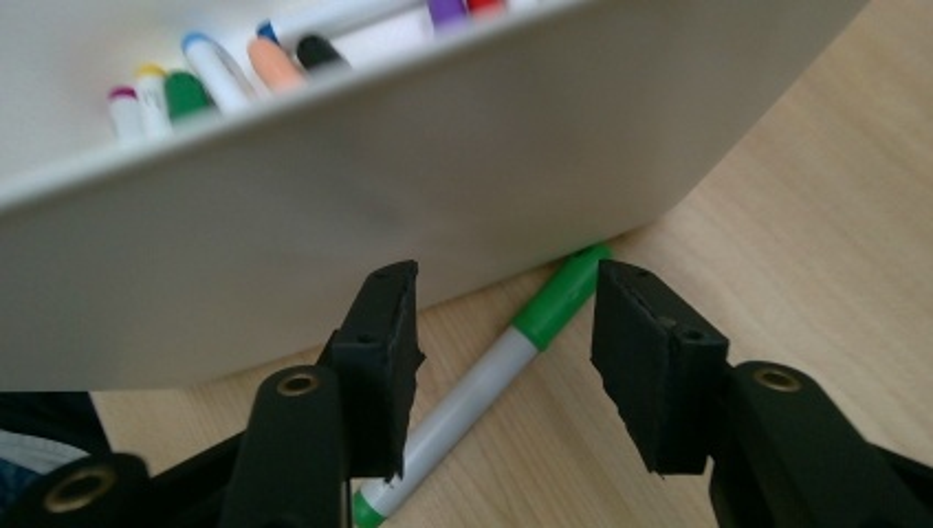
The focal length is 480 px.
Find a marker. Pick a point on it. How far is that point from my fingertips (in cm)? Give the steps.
Where the fingertips would meet: at (503, 292), depth ≈ 11.2 cm
Marker: at (496, 375), depth ≈ 17.3 cm
Forward = object depth - fingertip depth = 17.3 - 11.2 = 6.1 cm
Right of the fingertips ≈ 0.2 cm
Down from the fingertips ≈ 3.3 cm
Total distance = sqrt(forward^2 + right^2 + down^2) = sqrt(6.1^2 + 0.2^2 + 3.3^2) = 6.9 cm
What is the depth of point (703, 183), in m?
0.20
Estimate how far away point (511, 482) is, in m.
0.17
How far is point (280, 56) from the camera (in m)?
0.21
